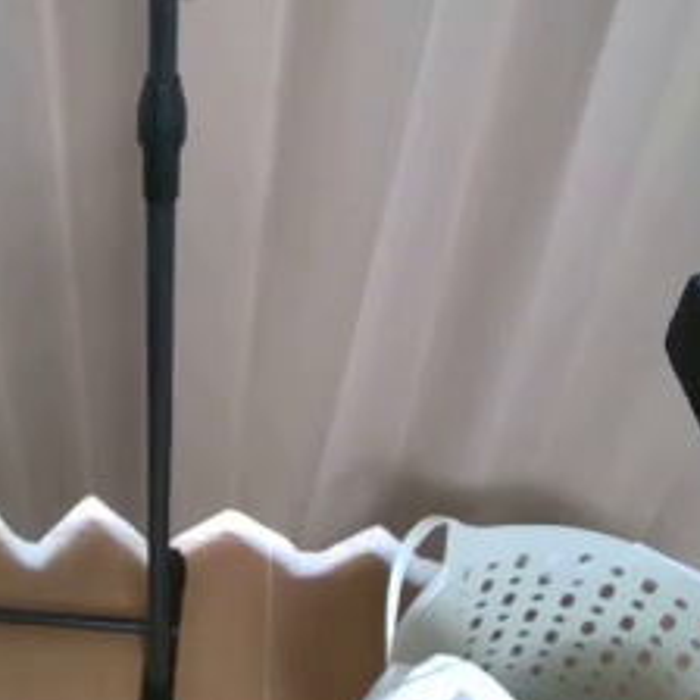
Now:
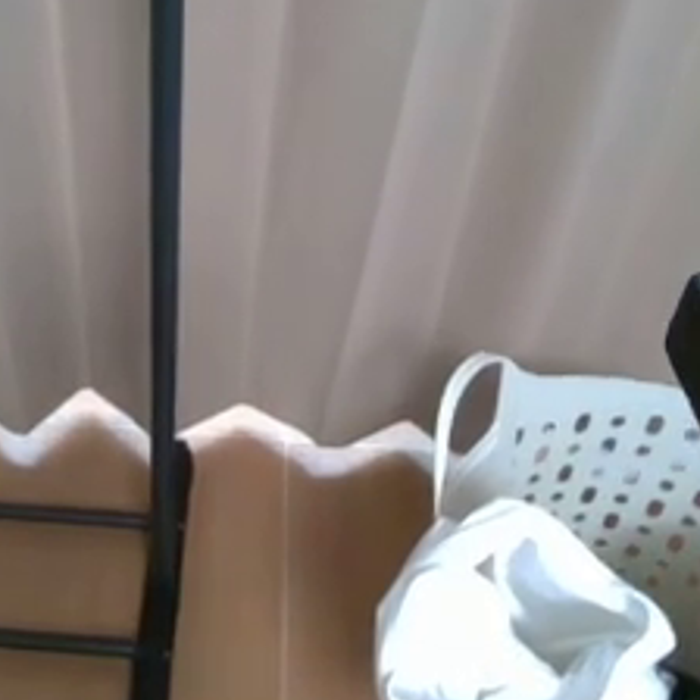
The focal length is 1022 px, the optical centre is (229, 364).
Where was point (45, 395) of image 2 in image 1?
[53, 498]
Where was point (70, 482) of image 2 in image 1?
[76, 588]
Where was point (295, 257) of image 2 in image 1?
[275, 397]
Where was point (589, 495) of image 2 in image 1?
[530, 616]
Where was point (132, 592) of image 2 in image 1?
[131, 693]
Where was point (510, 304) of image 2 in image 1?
[465, 441]
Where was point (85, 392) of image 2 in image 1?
[90, 498]
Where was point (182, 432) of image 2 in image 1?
[176, 535]
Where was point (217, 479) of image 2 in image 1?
[207, 585]
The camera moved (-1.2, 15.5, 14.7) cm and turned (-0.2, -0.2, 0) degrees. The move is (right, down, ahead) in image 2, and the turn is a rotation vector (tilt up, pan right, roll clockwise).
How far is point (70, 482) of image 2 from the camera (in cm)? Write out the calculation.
In image 1: (76, 588)
Lens distortion: small
With the camera's turn undone = (76, 588) rotated by (0.2, 0.2, 0) degrees = (80, 584)
Disparity in y = 584 - 482 = 102 px
Pixels from centre = 584 - 364 = 220 px
Depth = (focal length · move down - pixels from centre · move ahead) / disparity = (1022 · 15.5 - 220 · 14.7) / 102 = (15841 - 3234) / 102 = 12607 / 102 = 123.6 cm
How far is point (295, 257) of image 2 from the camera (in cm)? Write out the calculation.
In image 1: (275, 397)
Lens distortion: small
With the camera's turn undone = (275, 397) rotated by (0.2, 0.2, 0) degrees = (279, 393)
Disparity in y = 393 - 257 = 136 px
Pixels from centre = 393 - 364 = 29 px
Depth = (focal length · move down - pixels from centre · move ahead) / disparity = (1022 · 15.5 - 29 · 14.7) / 136 = (15841 - 426.3) / 136 = 15414.7 / 136 = 113.3 cm
